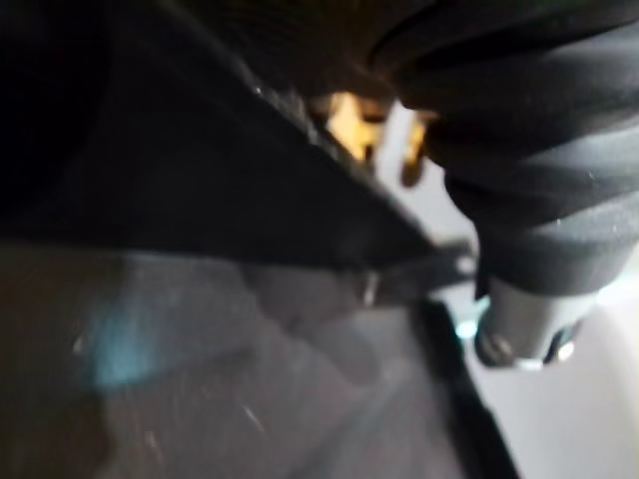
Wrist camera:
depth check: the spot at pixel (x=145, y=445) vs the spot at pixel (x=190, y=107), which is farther spot at pixel (x=145, y=445)
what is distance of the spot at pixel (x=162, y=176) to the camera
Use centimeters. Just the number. 6.2
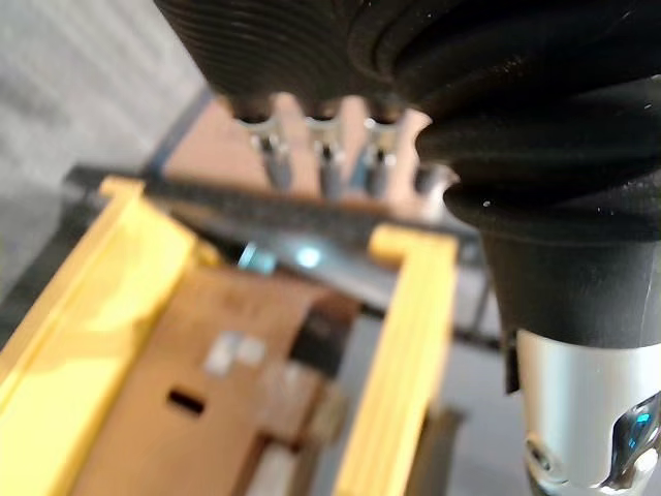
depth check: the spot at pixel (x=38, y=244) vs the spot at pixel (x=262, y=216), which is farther spot at pixel (x=38, y=244)
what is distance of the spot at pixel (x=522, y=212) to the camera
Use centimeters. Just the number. 6.4
